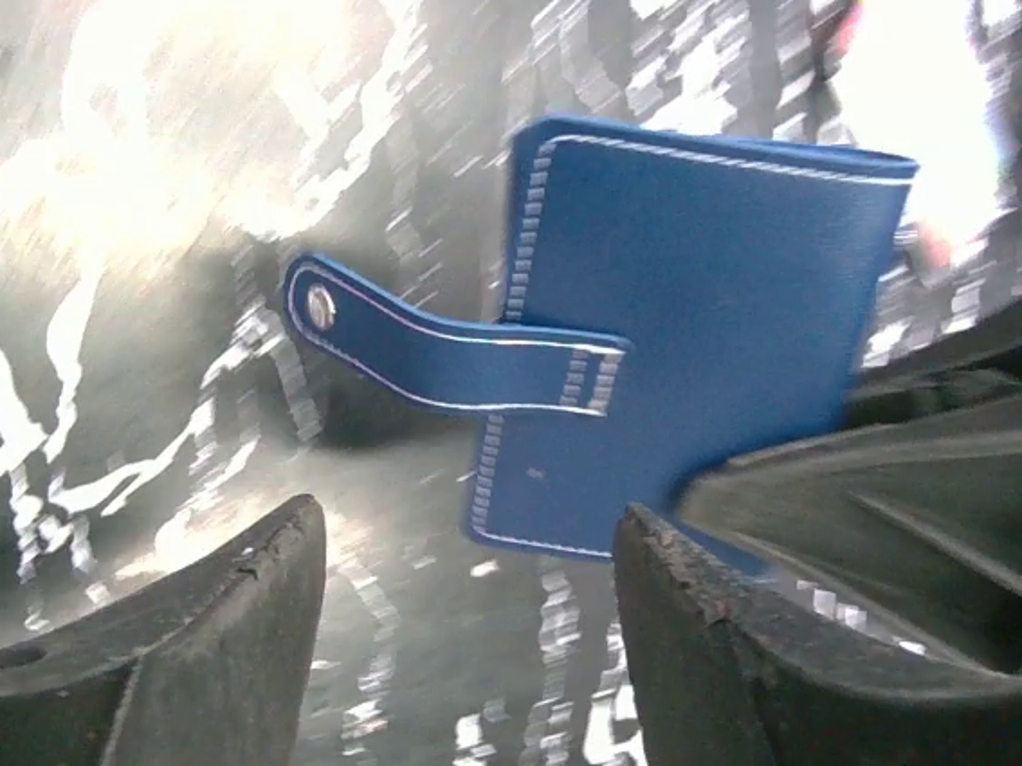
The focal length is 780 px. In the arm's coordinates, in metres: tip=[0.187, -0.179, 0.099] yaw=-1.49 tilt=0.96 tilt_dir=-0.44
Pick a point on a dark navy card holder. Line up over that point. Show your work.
Dark navy card holder: at (664, 359)
Where the gripper would land: (278, 463)
Offset right in the image ≈ 0.042 m
Offset up in the image ≈ 0.031 m
Image right, in the arm's axes = (cos(yaw), sin(yaw)) = (cos(-1.49), sin(-1.49)) = (0.081, -0.997)
Image up, in the arm's axes = (-sin(yaw), cos(yaw)) = (0.997, 0.081)
Move = offset right × image right + offset up × image up = 0.042 × (0.081, -0.997) + 0.031 × (0.997, 0.081) = (0.034, -0.039) m
New position = tip + move = (0.187, -0.179) + (0.034, -0.039) = (0.221, -0.218) m
Distance to move = √(0.034² + (-0.039)²) = 0.052 m
Lined up before moving (within 0.02 m)? 0.052 ≥ 0.02, so no
